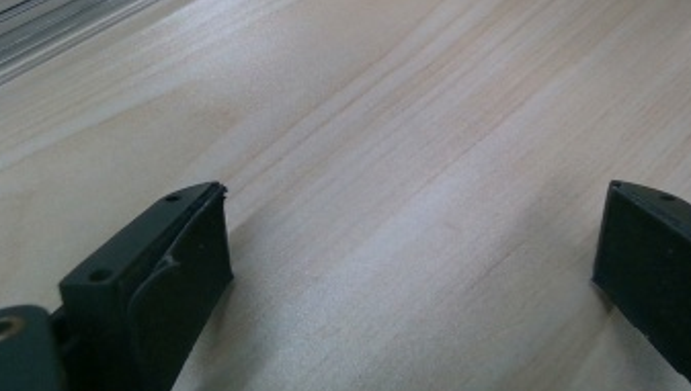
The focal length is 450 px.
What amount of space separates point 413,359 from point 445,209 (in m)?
0.035

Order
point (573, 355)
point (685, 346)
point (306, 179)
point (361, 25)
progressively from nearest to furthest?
1. point (685, 346)
2. point (573, 355)
3. point (306, 179)
4. point (361, 25)

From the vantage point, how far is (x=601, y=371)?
90 millimetres

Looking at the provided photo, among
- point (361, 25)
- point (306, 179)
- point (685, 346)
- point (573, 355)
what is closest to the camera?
point (685, 346)

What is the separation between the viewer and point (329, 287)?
0.101 metres

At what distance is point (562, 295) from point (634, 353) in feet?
0.058

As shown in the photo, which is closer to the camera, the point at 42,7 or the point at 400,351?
the point at 400,351

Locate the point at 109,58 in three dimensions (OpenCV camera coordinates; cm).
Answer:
(-6.9, -4.0, 13.2)

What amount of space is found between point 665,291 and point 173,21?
0.143 m

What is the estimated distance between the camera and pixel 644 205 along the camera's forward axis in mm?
72

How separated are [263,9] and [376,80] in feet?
0.149

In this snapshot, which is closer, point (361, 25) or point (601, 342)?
point (601, 342)

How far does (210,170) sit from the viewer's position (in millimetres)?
115

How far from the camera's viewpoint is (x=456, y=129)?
0.385 feet

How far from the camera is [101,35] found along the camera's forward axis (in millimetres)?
136

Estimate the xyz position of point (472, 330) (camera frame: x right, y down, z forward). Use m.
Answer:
(0.027, 0.029, 0.095)

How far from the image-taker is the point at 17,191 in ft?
0.375

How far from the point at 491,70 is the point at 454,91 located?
0.014 metres

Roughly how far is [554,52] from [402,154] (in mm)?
59

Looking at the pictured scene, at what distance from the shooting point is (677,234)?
0.065 metres

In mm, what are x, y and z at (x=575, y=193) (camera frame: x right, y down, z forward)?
(57, -1, 108)

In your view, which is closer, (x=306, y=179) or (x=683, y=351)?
(x=683, y=351)

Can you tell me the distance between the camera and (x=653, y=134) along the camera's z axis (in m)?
0.114
